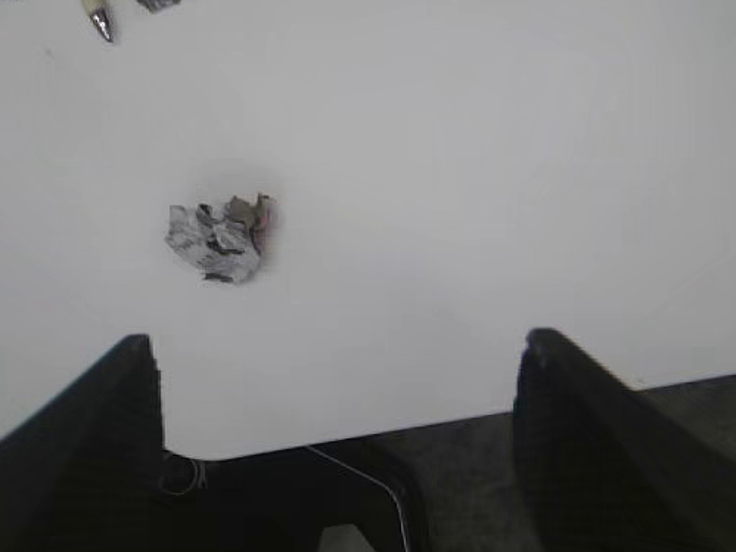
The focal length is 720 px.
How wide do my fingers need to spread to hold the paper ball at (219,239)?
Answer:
roughly 4.8 cm
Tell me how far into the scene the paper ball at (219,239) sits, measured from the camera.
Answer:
The paper ball at (219,239) sits about 33.6 cm away.
